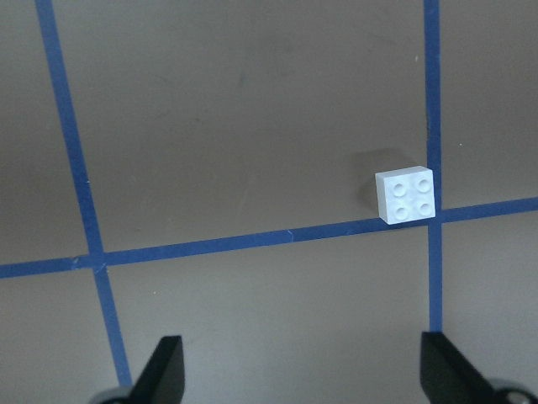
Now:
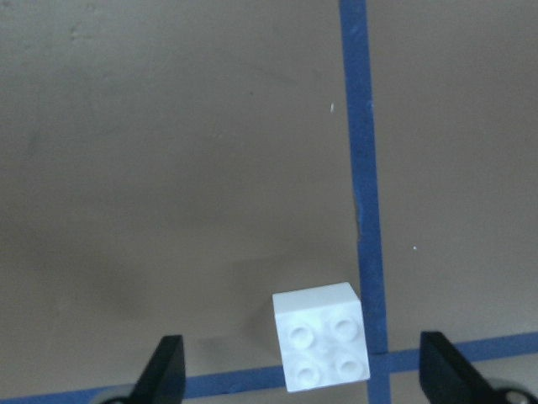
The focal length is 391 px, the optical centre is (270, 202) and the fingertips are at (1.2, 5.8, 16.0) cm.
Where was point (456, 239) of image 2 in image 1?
[486, 140]
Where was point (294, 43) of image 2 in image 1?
[396, 19]
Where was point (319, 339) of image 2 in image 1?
[408, 192]
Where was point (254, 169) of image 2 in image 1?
[368, 96]
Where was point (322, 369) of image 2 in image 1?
[408, 210]
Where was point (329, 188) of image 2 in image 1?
[411, 107]
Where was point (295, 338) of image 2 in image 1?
[396, 190]
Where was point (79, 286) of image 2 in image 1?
[260, 169]
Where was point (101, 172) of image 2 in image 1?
[278, 100]
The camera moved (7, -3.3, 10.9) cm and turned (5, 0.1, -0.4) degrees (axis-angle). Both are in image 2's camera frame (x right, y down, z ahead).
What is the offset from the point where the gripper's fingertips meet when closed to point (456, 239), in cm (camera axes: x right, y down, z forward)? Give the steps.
In image 1: (486, 140)
Lens distortion: small
Without the rotation = (486, 140) rotated by (-5, -0.1, 0.4) degrees = (483, 176)
Parallax in y = 176 - 239 = -63 px
Pixels from centre = 176 - 202 = -26 px
Depth = (focal length * move down - pixels from centre * move ahead) / parallax = (391 * (-3.3) - (-26) * 10.9) / (-63) = (-1290.3 - (-283.4)) / (-63) = -1006.9 / (-63) = 16.0 cm
Right of the camera = (x - centre x) * depth / focal length = (456 - 270) * 16.0 / 391 = 7.6 cm
Down from the camera = (y - centre y) * depth / focal length = (239 - 202) * 16.0 / 391 = 1.5 cm
Offset = (right, down, depth) - fingertips = (7.6, 1.5, 16.0) - (1.2, 5.8, 16.0) = (6.4, -4.3, 0.0) cm
Between the fingers? no
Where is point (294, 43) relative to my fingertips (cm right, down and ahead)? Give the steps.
In image 1: (396, 19)
Lens distortion: small
Without the rotation = (396, 19) rotated by (-5, -0.1, 0.4) degrees = (392, 60)
Parallax in x = 392 - 294 = 98 px
Pixels from centre = 392 - 270 = 122 px
Depth = (focal length * move right - pixels from centre * move ahead) / parallax = (391 * 7 - 122 * 10.9) / 98 = (2737 - 1329.8) / 98 = 1407.2 / 98 = 14.4 cm
Right of the camera = (x - centre x) * depth / focal length = (294 - 270) * 14.4 / 391 = 0.9 cm
Down from the camera = (y - centre y) * depth / focal length = (43 - 202) * 14.4 / 391 = -5.9 cm
Offset = (right, down, depth) - fingertips = (0.9, -5.9, 14.4) - (1.2, 5.8, 16.0) = (-0.3, -11.7, -1.6) cm
Between the fingers? no
